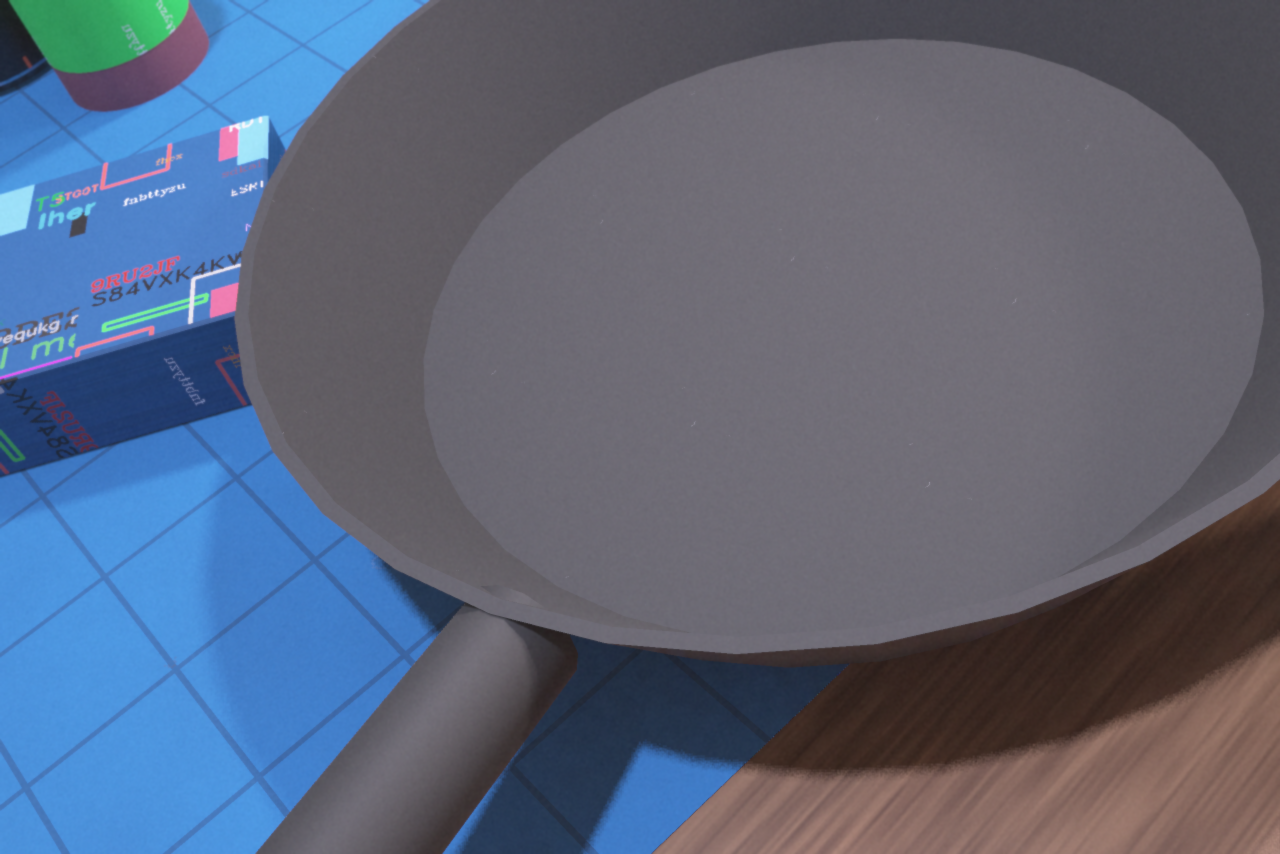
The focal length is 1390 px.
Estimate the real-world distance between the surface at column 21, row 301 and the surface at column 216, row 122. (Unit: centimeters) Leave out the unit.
10.9
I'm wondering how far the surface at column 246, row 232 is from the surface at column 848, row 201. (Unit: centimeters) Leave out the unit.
14.4
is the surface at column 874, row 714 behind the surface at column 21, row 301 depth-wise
No
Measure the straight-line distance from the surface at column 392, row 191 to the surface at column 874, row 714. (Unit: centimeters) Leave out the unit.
17.5
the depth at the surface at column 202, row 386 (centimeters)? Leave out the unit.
32.9
